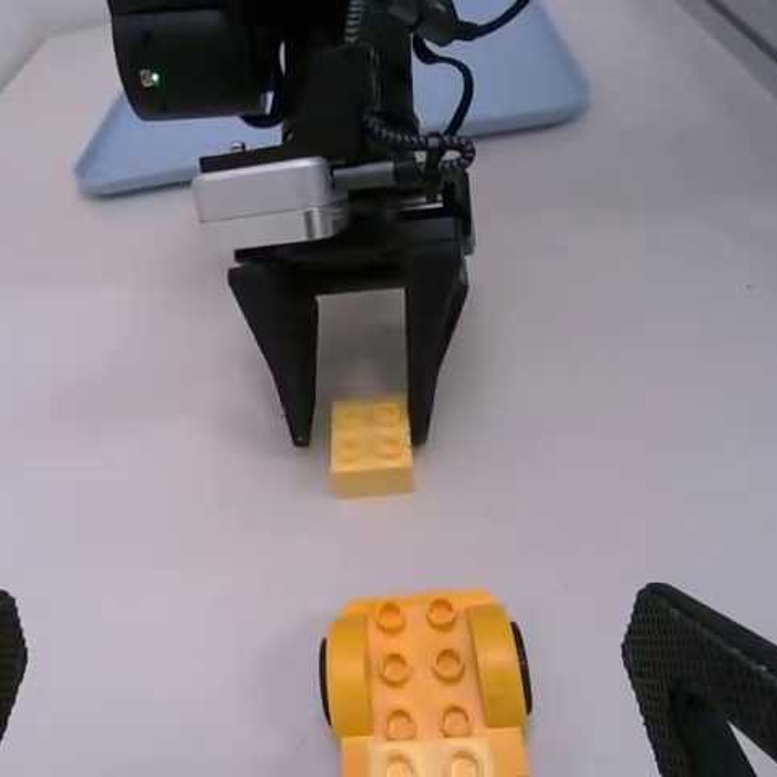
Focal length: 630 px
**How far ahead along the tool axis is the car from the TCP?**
6.1cm ahead.

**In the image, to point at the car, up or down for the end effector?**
Down, in its own frame.

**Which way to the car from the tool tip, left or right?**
Pretty sure it's right.

